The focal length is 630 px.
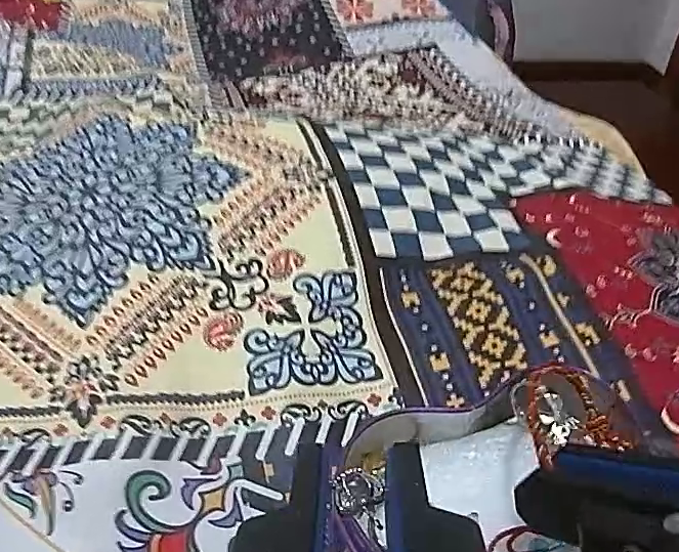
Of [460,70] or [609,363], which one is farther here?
[460,70]

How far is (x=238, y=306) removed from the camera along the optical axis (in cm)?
24.2

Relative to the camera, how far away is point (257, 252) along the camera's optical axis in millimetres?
260

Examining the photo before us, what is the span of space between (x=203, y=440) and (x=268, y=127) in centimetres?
18.2

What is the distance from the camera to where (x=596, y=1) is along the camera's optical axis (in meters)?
1.713

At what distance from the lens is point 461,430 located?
0.194 meters

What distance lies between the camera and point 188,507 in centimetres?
18.7

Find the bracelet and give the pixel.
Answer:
[565,404]

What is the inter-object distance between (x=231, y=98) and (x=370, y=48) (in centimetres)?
15.9

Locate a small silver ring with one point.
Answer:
(354,486)

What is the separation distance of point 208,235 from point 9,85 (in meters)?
0.298

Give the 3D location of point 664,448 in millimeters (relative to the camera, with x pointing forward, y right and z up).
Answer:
(210, 123, -64)

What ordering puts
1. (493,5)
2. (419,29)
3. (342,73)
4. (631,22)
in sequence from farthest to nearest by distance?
(631,22), (493,5), (419,29), (342,73)

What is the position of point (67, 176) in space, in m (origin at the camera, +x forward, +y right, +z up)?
(0.275, -0.128, 0.048)

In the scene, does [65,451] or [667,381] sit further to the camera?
[667,381]

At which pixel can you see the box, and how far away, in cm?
(443,426), 19.2 cm

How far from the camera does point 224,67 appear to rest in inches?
22.83

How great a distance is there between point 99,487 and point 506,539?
0.410 ft

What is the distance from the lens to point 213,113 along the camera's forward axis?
335 mm

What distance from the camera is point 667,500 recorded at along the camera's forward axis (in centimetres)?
11.5
